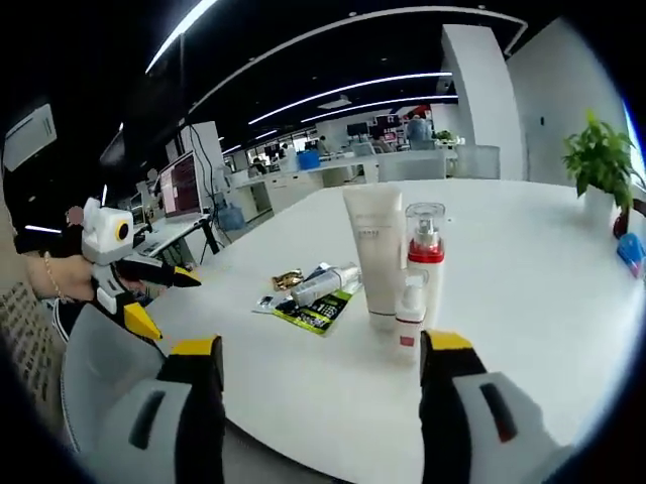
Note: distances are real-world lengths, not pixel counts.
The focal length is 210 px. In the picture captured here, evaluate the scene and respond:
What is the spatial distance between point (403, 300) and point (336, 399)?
0.435ft

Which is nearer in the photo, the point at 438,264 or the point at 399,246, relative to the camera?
the point at 438,264

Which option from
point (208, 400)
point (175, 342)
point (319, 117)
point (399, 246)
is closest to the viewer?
point (208, 400)

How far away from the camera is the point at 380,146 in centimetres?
354.8

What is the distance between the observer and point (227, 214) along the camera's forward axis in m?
3.40

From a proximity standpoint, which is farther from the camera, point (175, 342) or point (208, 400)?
point (175, 342)

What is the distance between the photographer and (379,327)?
0.26 metres

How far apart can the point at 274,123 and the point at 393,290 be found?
5737 millimetres

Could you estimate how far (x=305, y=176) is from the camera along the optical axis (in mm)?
2715

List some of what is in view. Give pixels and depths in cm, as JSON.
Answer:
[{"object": "small tube", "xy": [328, 285], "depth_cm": 34.4}, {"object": "pump bottle", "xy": [424, 257], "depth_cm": 18.1}, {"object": "tall white tube", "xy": [374, 252], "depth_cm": 21.6}, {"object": "small white bottle", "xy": [409, 317], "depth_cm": 16.6}]

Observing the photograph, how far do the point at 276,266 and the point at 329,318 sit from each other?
0.770 ft

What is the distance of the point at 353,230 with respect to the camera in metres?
0.22

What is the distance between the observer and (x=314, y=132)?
5.10 m

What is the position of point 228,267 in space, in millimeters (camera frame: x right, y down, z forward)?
(-258, 73, 553)

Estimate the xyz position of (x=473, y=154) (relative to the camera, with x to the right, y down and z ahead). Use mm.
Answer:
(1329, -756, 1374)

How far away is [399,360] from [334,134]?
5.71 meters

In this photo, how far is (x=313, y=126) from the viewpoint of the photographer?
5.04 metres

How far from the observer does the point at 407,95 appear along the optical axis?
4.26 meters
